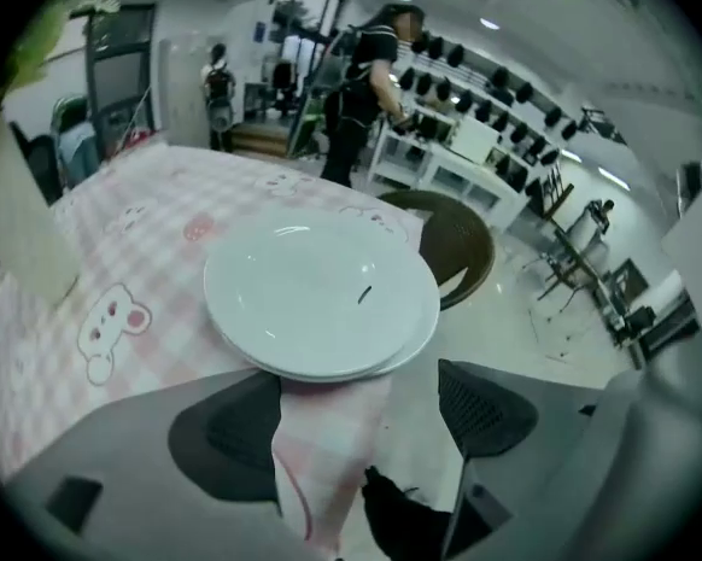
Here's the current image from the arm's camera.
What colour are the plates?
White
Where along the depth axis is the surface at (x=364, y=402), counting from the camera?
109 millimetres.
Is the surface at (x=478, y=342) or is the plates at pixel (x=317, y=293) the farther one from the camera?
The surface at (x=478, y=342).
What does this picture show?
A wide-angle gripper view shows white plates stacked on a table with a checked cloth, with several people in the room beyond.
Let me know the depth of the surface at (x=502, y=157).
1415 millimetres.
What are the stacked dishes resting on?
A table with a pink and white checked cloth
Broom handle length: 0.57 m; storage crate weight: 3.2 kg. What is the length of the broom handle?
The broom handle is 0.57 m long.
